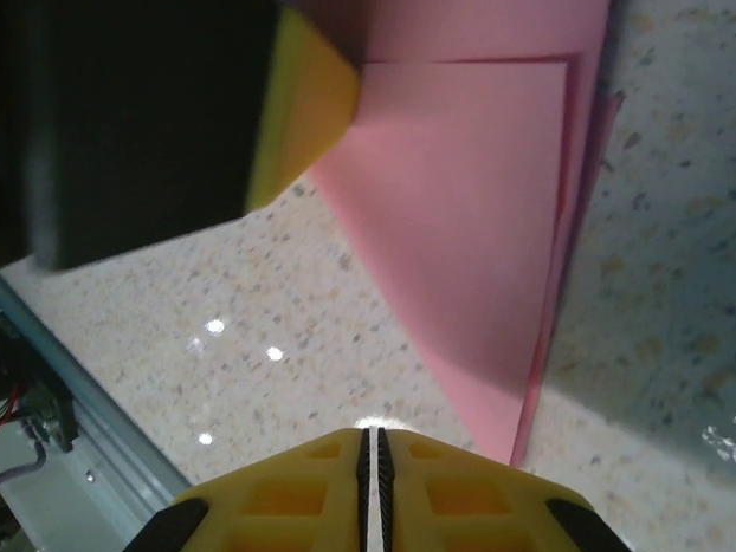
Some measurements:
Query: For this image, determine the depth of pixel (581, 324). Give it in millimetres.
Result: Roughly 93 millimetres from the viewpoint.
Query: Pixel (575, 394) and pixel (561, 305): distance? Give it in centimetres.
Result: I get 2.0 centimetres.
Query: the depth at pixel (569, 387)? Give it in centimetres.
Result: It's roughly 9.9 centimetres from the lens.
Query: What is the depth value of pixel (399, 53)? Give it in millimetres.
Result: Somewhere near 98 millimetres.
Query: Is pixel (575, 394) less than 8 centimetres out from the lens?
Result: no
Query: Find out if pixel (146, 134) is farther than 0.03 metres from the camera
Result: yes
